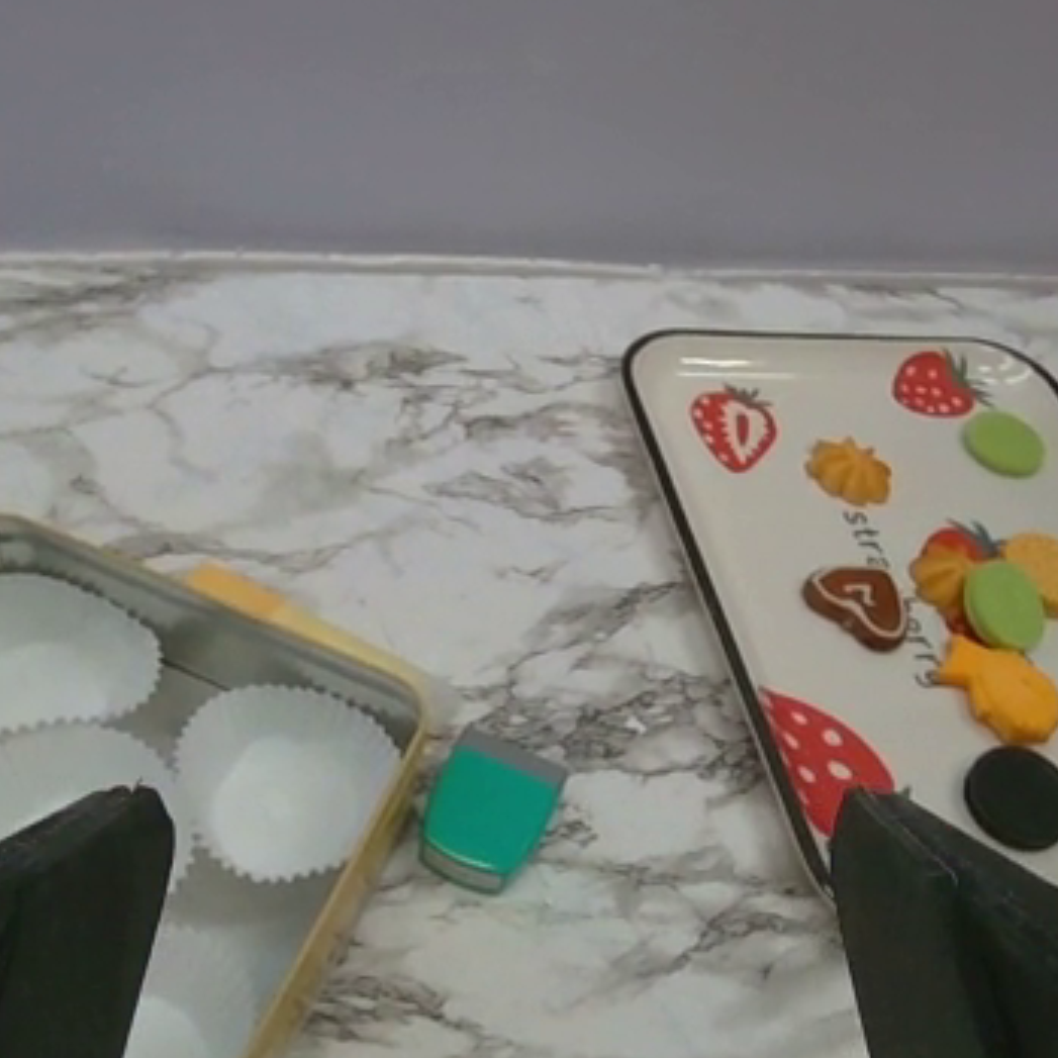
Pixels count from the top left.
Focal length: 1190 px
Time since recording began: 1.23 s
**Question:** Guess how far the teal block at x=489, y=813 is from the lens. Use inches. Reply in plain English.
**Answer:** Depth: 16.7 inches.

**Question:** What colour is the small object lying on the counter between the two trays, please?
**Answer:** Teal green and grey

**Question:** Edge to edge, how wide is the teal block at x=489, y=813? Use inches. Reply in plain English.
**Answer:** About 1.7 inches, judging by the image.

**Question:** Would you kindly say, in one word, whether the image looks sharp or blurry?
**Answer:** Blurry

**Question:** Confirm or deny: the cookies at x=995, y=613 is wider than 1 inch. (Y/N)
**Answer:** Y

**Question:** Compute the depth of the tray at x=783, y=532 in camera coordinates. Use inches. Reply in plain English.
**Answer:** 22.5 inches or so.

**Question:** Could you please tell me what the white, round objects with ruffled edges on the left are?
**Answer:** They are paper baking cups.

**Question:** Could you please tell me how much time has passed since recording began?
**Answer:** 1.23 seconds have passed since recording began.

